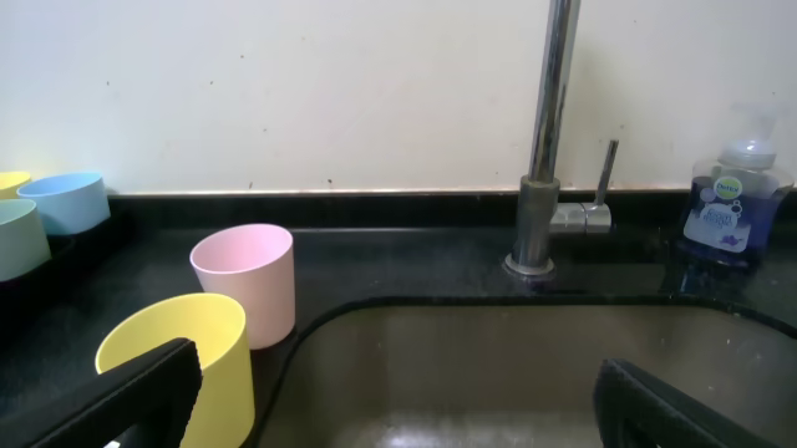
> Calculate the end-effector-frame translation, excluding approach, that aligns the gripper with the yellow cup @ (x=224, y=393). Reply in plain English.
The offset is 0.098 meters left and 0.115 meters down.
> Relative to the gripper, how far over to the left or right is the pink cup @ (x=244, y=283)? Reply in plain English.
I'd say 0.114 meters left.
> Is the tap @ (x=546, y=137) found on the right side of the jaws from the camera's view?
yes
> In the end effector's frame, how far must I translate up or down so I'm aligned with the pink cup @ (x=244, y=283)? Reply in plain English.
The TCP, moving up or down in the gripper frame to center on the pink cup @ (x=244, y=283), needs to go 0.102 meters down.
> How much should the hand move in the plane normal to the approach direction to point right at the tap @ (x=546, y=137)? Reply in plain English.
Aligning the claw with the tap @ (x=546, y=137) in the tool frame takes 0.137 meters right and 0.034 meters down.
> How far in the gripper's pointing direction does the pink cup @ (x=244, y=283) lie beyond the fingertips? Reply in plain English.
Looks like 0.167 meters.
